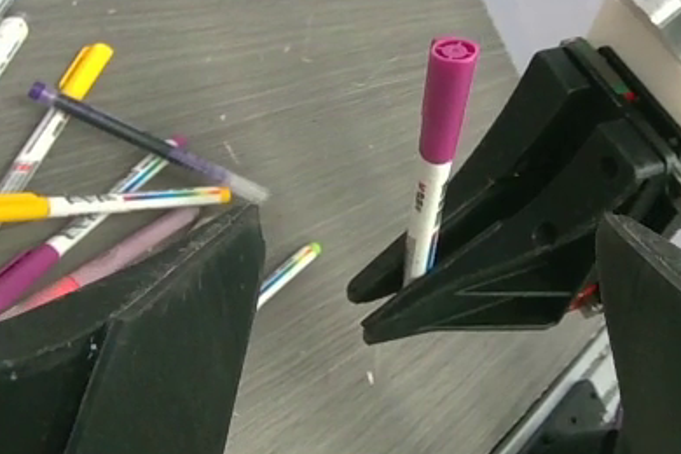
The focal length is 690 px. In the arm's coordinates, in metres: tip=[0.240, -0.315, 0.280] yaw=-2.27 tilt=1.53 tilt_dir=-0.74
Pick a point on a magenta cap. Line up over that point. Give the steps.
Magenta cap: pixel (451, 65)
Going straight down, the gripper lands at: (21, 429)
Gap right in the image: about -0.001 m
Gap up in the image: about 0.041 m
Image right, in the arm's axes = (cos(yaw), sin(yaw)) = (cos(-2.27), sin(-2.27)) = (-0.644, -0.765)
Image up, in the arm's axes = (-sin(yaw), cos(yaw)) = (0.765, -0.644)
Move = gap right * image right + gap up * image up = -0.001 * (-0.644, -0.765) + 0.041 * (0.765, -0.644) = (0.032, -0.026) m
Target = tip + move = (0.240, -0.315) + (0.032, -0.026) = (0.272, -0.341) m
Distance to move = sqrt(0.032^2 + (-0.026)^2) = 0.041 m
Lined up before moving (within 0.02 m)? 0.041 >= 0.02, so no
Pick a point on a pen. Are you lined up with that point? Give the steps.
Pen: pixel (44, 93)
Going straight down, the gripper lands at: (21, 429)
Gap right in the image: about -0.048 m, after correcting for the viewing angle (in raw pixels, the point is right of the landing spot)
Gap up in the image: about 0.150 m
Image right, in the arm's axes = (cos(yaw), sin(yaw)) = (cos(-2.27), sin(-2.27)) = (-0.644, -0.765)
Image up, in the arm's axes = (-sin(yaw), cos(yaw)) = (0.765, -0.644)
Move = gap right * image right + gap up * image up = -0.048 * (-0.644, -0.765) + 0.150 * (0.765, -0.644) = (0.146, -0.060) m
Target = tip + move = (0.240, -0.315) + (0.146, -0.060) = (0.386, -0.375) m
Distance to move = sqrt(0.146^2 + (-0.060)^2) = 0.158 m
Lined up (within 0.02 m)? 0.158 >= 0.02, so no
